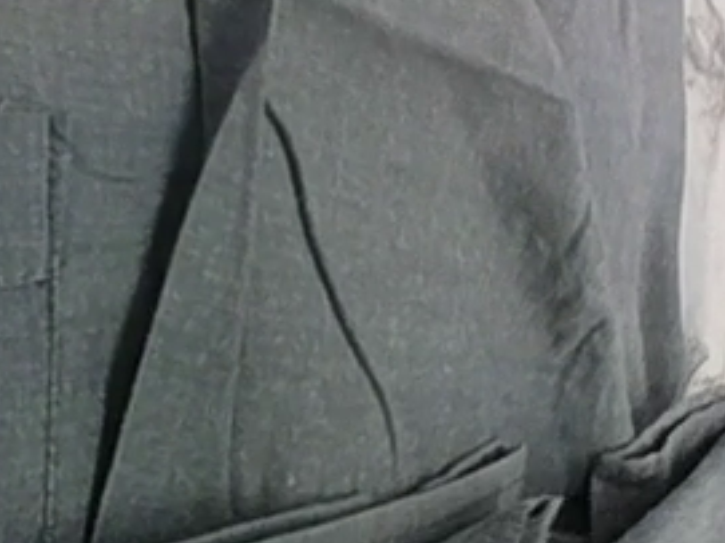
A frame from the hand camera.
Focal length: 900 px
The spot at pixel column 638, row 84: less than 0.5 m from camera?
yep
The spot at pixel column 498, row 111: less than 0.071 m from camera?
nope
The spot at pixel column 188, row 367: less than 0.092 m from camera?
nope
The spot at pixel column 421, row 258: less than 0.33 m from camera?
yep
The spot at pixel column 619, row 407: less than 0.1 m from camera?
nope
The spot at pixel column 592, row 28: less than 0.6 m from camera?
yep
